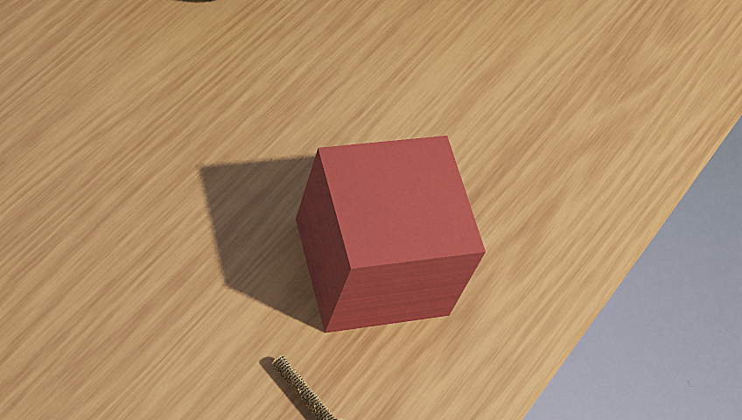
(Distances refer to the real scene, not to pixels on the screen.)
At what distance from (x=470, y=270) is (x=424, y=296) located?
0.022 metres

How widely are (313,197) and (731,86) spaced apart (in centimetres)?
23.7

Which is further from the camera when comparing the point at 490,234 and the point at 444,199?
the point at 490,234

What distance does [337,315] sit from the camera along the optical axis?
0.507 m

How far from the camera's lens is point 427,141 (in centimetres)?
51.2

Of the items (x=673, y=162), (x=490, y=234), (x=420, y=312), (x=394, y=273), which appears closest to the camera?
(x=394, y=273)

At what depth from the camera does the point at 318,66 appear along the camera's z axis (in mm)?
588

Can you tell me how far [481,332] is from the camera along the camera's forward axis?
1.753ft

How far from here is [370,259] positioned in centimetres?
47.9

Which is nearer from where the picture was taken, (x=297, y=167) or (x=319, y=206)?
(x=319, y=206)

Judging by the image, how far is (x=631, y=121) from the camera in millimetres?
610

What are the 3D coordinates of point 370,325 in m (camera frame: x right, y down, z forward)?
(0.000, 0.046, 0.524)

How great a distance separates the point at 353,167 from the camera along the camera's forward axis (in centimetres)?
49.9

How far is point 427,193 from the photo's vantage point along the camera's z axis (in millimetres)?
499

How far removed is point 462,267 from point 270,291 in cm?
8.0

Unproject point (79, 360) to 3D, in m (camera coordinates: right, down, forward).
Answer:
(-0.109, 0.056, 0.492)

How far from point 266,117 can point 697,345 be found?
0.866 m
